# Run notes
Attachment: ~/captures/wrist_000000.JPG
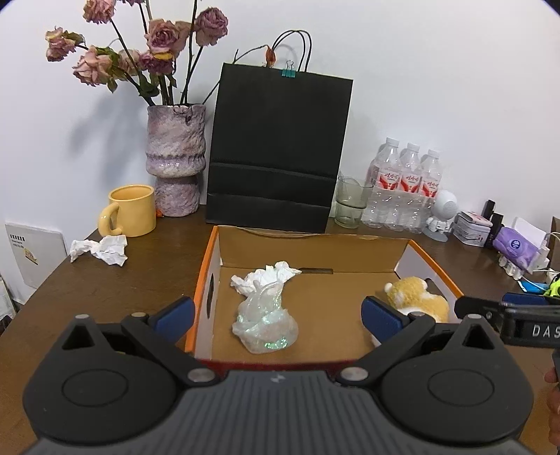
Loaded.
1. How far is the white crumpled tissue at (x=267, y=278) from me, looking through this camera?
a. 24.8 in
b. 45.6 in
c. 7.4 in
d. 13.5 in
d
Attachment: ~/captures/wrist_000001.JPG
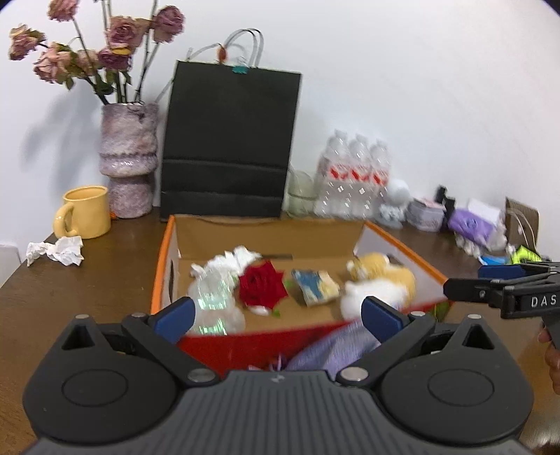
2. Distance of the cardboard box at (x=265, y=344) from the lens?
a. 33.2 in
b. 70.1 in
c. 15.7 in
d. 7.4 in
d
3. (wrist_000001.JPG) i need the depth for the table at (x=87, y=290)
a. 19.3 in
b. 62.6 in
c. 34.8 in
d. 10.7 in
d
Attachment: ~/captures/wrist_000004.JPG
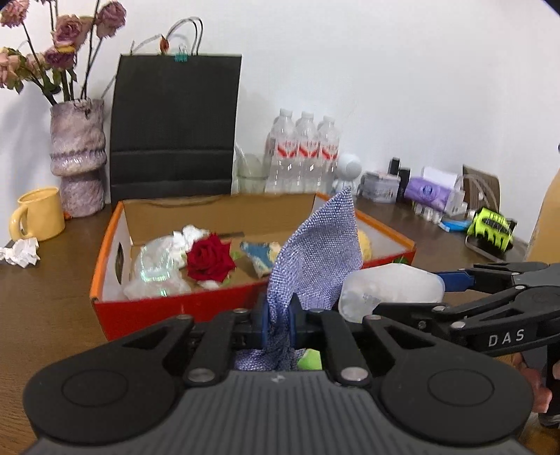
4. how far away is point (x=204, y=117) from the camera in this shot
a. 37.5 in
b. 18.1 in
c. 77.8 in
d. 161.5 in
b
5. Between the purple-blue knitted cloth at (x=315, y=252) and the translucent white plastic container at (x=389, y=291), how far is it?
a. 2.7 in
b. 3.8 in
a
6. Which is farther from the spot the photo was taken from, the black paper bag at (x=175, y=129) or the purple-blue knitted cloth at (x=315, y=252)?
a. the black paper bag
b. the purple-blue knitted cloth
a
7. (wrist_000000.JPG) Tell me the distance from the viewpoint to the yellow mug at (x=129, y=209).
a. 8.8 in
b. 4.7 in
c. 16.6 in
c
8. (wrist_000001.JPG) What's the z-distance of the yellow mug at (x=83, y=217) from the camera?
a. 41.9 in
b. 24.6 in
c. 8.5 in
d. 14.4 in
d
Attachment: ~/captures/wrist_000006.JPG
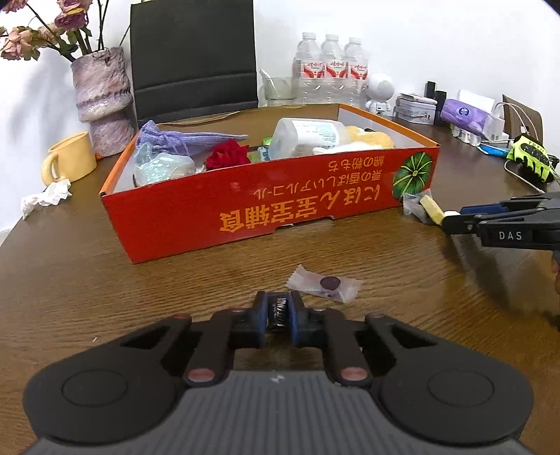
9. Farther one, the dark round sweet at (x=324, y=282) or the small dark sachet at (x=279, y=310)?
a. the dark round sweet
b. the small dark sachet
a
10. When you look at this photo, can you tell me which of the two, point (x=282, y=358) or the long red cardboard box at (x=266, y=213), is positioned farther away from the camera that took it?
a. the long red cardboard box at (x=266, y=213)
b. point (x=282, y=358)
a
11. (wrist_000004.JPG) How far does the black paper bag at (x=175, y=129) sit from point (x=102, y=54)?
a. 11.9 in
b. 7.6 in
a
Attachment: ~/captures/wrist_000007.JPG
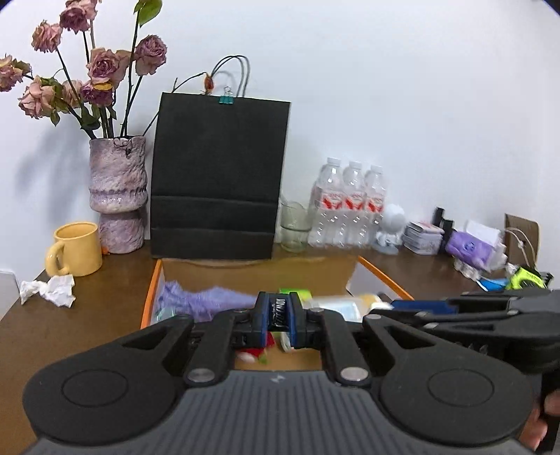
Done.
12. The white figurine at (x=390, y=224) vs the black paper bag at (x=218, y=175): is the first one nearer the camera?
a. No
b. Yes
a
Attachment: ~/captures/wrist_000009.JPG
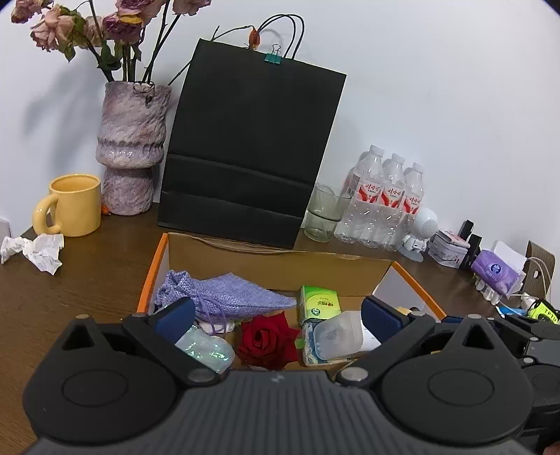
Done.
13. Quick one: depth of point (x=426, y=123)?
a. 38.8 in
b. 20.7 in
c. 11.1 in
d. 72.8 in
b
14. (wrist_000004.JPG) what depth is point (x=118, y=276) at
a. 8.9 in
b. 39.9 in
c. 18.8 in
a
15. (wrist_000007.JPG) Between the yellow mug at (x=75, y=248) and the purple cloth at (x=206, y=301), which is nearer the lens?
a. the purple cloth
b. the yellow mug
a
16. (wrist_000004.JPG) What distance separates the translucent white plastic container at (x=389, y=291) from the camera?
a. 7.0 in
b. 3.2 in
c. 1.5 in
a
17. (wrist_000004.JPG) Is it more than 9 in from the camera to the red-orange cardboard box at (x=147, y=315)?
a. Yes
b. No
b
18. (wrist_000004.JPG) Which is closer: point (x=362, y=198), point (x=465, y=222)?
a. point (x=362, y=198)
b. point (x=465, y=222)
b
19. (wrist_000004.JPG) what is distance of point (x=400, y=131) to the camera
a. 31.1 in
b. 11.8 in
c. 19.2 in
a
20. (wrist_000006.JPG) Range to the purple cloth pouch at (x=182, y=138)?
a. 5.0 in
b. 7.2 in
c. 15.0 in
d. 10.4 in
d
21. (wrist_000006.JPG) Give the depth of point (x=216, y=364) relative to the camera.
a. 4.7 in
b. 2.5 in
b
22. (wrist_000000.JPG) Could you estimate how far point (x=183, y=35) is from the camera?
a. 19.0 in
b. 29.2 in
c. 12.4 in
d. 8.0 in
c
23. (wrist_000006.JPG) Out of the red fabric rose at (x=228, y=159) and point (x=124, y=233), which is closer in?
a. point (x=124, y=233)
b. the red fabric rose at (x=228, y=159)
a
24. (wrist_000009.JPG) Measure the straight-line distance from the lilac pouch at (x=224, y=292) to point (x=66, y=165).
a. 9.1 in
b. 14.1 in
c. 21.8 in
c
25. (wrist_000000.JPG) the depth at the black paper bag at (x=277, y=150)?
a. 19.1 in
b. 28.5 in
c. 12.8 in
a
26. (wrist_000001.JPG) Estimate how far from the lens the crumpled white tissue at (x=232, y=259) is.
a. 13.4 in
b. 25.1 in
a
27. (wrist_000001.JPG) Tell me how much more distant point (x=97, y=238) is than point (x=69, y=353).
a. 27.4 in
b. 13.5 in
b
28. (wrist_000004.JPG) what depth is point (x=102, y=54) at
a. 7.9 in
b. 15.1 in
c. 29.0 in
b
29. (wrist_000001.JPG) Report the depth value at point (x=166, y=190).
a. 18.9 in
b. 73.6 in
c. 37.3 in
a
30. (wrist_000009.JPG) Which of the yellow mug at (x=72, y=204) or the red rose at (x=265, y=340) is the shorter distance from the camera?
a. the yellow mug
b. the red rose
b
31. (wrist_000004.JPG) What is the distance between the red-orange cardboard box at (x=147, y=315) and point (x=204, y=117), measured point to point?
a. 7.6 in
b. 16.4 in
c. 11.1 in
b
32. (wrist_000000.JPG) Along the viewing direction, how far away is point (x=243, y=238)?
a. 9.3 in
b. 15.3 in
b
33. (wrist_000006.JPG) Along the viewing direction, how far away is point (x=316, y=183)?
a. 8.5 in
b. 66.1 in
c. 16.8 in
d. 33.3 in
a
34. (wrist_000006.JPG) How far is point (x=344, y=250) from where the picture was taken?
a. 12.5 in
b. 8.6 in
b
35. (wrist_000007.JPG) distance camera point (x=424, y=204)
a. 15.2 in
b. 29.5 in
b
